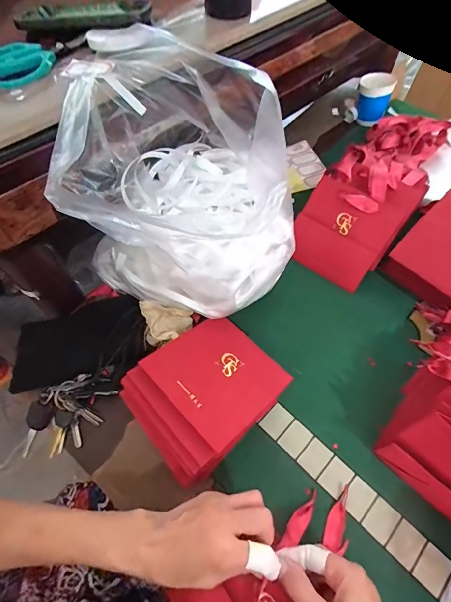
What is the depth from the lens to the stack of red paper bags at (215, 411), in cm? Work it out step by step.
Edges: (250, 340), (152, 444)
Real size across the view ≈ 17.7 cm
Apparent size = √((250 − 152)² + (444 − 340)²) = 143 px
Focal length ≈ 340 px
Depth = focal length × real size / apparent size = 340 × 17.7 / 143 = 42.1 cm
